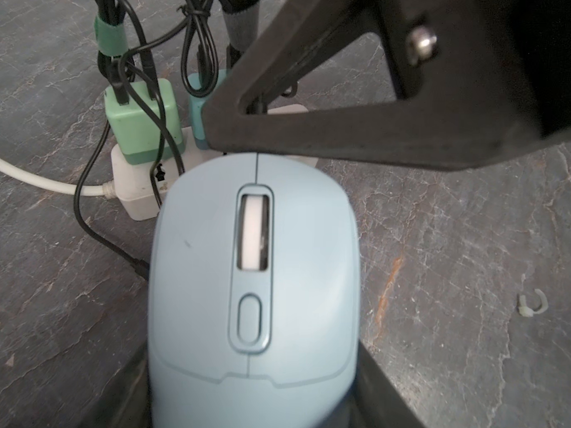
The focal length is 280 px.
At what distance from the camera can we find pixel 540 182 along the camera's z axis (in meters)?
0.289

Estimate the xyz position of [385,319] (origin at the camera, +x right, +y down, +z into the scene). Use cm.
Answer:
(6.7, 6.8, 20.9)

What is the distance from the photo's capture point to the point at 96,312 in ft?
0.561

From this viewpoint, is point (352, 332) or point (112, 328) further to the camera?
point (112, 328)

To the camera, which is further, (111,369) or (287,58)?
(111,369)

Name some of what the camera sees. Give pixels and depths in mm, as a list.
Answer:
- blue mouse (253,299): 69 mm
- power strip (134,186): 177 mm

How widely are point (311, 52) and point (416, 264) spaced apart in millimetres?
190

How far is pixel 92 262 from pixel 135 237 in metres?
0.032

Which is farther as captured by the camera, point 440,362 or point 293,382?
point 440,362

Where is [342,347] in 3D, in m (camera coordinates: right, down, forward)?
(0.014, 0.031, 0.075)

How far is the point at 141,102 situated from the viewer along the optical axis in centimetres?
14.0

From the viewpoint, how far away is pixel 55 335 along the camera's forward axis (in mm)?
161

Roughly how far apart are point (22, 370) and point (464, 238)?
32.1 cm

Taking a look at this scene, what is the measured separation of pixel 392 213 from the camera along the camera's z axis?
0.804 feet

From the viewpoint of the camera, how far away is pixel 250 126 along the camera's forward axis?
8.1 centimetres

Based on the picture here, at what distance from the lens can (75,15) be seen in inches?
10.48

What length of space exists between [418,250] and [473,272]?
4.3cm

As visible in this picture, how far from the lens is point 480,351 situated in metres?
0.214
